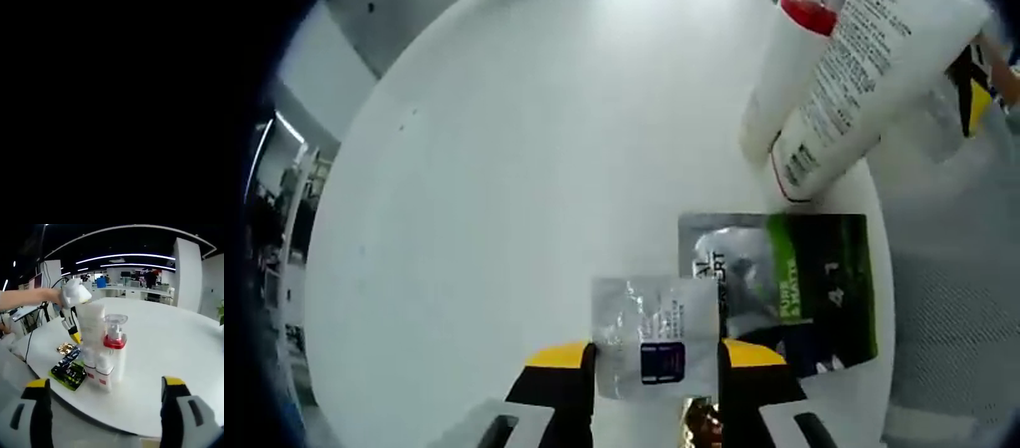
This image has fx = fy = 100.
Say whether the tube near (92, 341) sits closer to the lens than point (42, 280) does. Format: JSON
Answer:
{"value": true}
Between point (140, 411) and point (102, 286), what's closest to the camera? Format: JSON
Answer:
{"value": "point (140, 411)"}
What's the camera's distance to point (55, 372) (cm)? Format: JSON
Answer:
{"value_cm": 24.2}
